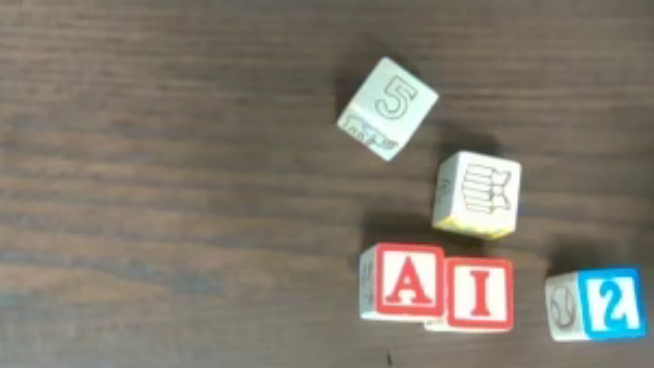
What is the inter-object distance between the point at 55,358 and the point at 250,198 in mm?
108

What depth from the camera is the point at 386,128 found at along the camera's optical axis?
0.31m

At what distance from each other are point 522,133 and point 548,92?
1.07 inches

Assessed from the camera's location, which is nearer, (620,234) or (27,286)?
(27,286)

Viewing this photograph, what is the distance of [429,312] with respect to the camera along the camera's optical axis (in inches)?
11.49

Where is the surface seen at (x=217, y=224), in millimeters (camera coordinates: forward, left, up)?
(314, 49, -18)

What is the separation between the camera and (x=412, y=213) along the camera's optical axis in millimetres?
332

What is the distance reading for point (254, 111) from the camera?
0.33 metres

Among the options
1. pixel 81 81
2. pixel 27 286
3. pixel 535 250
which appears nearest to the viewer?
pixel 27 286

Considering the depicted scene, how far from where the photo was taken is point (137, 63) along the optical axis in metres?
0.32

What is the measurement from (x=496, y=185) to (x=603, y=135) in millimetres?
86

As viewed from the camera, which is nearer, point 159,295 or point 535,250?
point 159,295

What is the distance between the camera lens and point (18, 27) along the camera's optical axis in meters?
0.32

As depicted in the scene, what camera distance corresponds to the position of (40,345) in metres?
0.29

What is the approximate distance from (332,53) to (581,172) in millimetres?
136

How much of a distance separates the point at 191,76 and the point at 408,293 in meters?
0.14

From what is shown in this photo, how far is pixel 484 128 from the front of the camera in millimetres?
349

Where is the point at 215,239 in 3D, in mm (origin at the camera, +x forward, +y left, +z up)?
(312, 50, -25)

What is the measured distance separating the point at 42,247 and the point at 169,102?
86 mm

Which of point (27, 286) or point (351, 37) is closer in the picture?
point (27, 286)

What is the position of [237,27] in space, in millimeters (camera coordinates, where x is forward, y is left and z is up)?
(337, 43, 74)

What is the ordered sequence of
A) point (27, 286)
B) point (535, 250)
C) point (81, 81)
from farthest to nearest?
point (535, 250)
point (81, 81)
point (27, 286)

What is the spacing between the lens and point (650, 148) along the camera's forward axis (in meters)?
0.36
